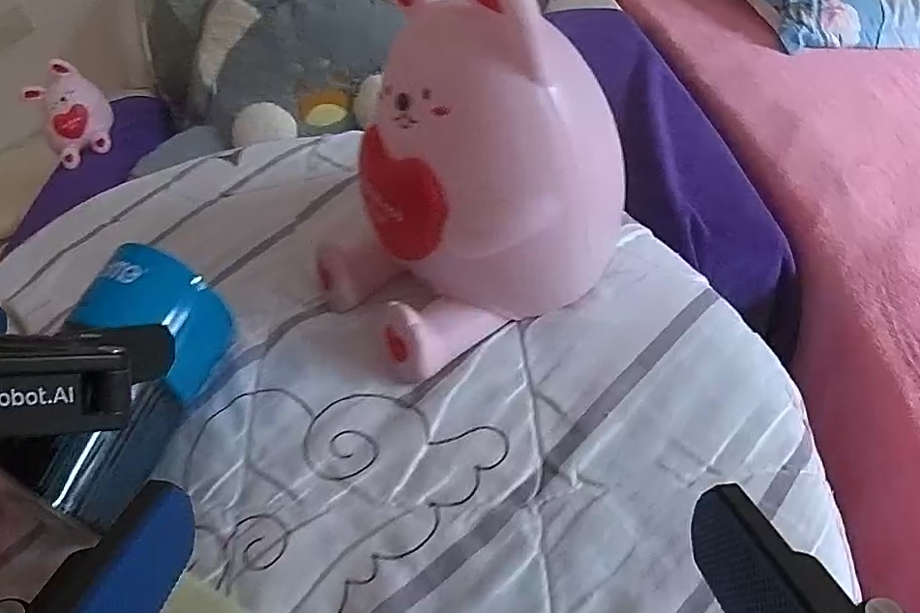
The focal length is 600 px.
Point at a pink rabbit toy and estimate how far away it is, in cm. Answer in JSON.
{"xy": [490, 157], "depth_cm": 18.1}
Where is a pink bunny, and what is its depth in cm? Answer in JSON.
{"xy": [76, 109], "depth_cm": 72.3}
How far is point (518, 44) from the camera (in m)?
0.17
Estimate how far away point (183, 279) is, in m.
0.21
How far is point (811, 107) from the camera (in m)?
0.54
